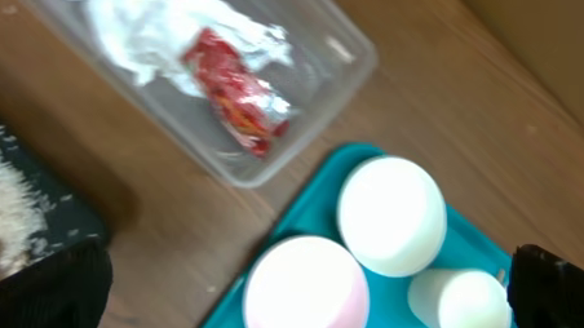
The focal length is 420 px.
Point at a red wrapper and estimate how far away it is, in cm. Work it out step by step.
Position in the image: (251, 109)
Opposite edges: (190, 49), (277, 136)
Apparent size = √((277 - 190)² + (136 - 49)²) = 123 px
Physical size ≈ 12.4 cm
Distance = focal length × physical size / apparent size = 420 × 12.4 / 123 = 42.3 cm
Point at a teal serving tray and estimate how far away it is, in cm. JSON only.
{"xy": [469, 251], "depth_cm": 50.1}
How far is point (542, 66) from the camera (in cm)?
56.1
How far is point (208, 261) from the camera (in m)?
0.42
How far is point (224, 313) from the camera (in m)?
0.41
